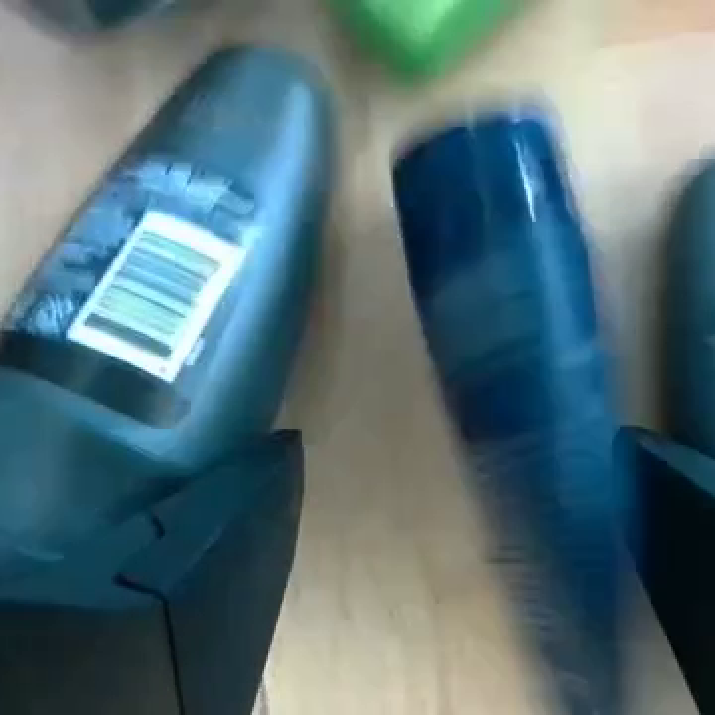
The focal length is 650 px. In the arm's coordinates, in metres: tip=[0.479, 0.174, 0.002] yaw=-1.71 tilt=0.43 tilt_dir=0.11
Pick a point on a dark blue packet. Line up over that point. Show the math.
Dark blue packet: pixel (503, 340)
Where the gripper would land: (473, 463)
Gap right in the picture ≈ 0.004 m
Gap up in the picture ≈ 0.020 m
Picture right, in the arm's axes = (cos(yaw), sin(yaw)) = (cos(-1.71), sin(-1.71)) = (-0.139, -0.990)
Picture up, in the arm's axes = (-sin(yaw), cos(yaw)) = (0.990, -0.139)
Move = gap right * picture right + gap up * picture up = 0.004 * (-0.139, -0.990) + 0.020 * (0.990, -0.139) = (0.019, -0.007) m
New position = tip + move = (0.479, 0.174) + (0.019, -0.007) = (0.498, 0.167) m
Length of the move = sqrt(0.019^2 + (-0.007)^2) = 0.02025 m
Lined up already (within 0.02 m)? 0.02025 >= 0.02, so no
